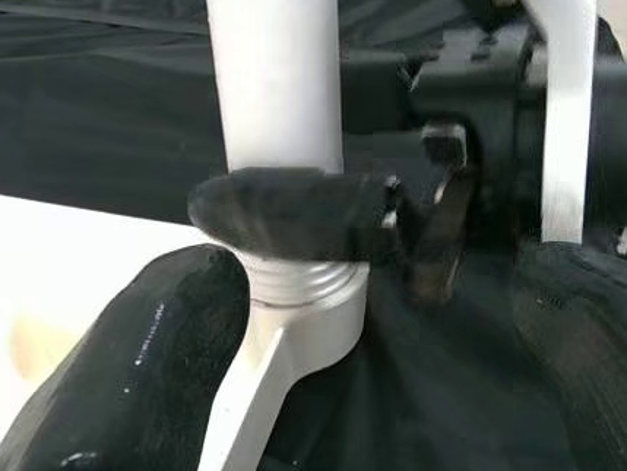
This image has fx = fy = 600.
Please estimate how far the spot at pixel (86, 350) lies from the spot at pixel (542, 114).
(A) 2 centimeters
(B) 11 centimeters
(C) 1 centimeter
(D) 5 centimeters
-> B
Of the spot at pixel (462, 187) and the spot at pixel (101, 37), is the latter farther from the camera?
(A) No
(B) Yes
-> B
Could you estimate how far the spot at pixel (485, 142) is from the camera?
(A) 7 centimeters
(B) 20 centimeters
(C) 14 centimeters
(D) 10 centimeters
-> C
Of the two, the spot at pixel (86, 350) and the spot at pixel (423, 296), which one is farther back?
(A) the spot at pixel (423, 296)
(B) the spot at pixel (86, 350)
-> A
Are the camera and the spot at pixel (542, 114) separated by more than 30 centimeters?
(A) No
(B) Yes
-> A
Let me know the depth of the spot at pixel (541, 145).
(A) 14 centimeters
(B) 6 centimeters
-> A
